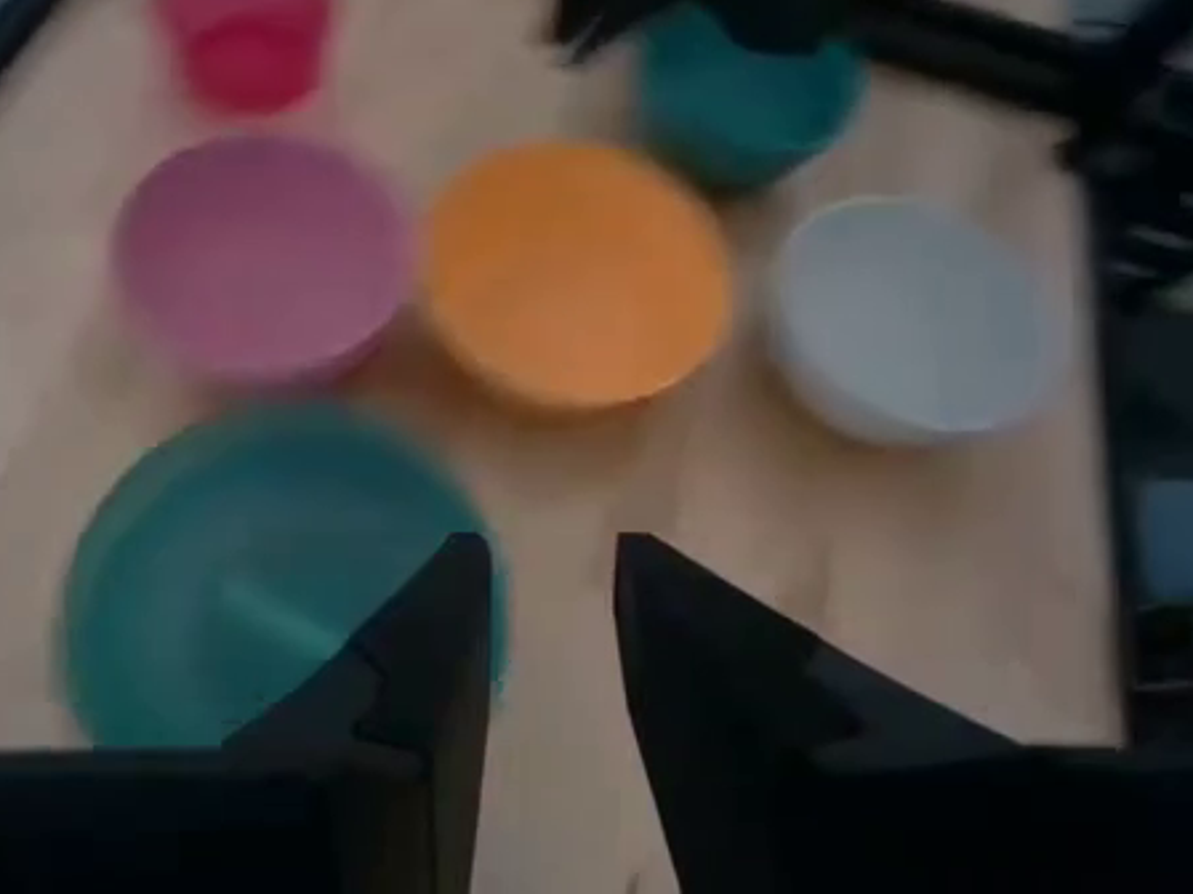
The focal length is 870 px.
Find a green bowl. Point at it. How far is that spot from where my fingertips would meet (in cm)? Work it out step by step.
Where the fingertips would meet: pixel (562, 574), depth ≈ 11.0 cm
Green bowl: pixel (264, 599), depth ≈ 39.7 cm
Ahead = object depth − fingertip depth = 39.7 − 11.0 = 28.7 cm
Right of the fingertips ≈ -11.0 cm
Down from the fingertips ≈ 6.2 cm
Total distance = √(ahead² + right² + down²) = √(28.7² + (-11.0)² + 6.2²) = 31.4 cm
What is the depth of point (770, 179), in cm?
53.7
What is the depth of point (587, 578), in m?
0.447
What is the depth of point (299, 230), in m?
0.481
